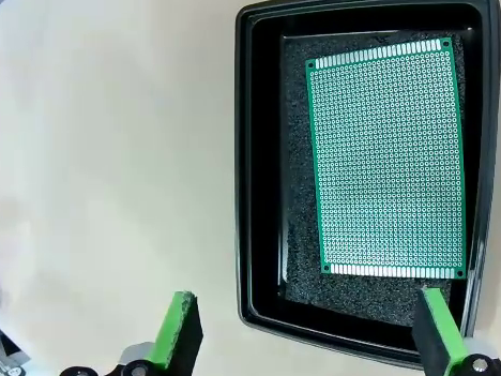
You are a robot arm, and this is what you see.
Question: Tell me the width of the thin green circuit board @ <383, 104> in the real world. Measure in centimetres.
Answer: Looks like 8.0 centimetres.

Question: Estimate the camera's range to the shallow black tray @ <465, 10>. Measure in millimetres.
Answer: I'd estimate 159 millimetres.

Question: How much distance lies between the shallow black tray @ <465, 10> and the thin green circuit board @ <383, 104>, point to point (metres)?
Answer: approx 0.065 metres

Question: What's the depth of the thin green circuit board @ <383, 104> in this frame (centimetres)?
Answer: 19.1 centimetres from the camera.

